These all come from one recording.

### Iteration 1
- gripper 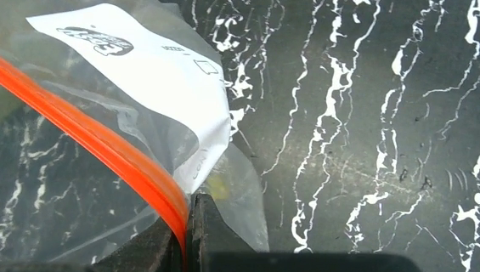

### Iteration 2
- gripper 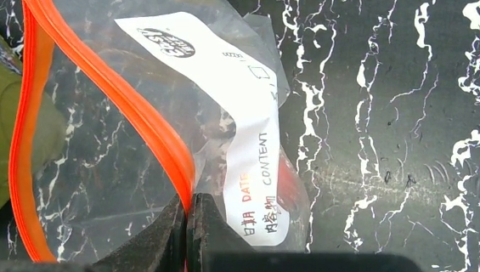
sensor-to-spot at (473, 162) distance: 38cm
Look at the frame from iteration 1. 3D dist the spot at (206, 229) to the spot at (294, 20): 35cm
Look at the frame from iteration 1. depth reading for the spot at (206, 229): 10cm
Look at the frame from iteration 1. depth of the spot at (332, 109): 39cm
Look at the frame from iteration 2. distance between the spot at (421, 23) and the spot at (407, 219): 21cm
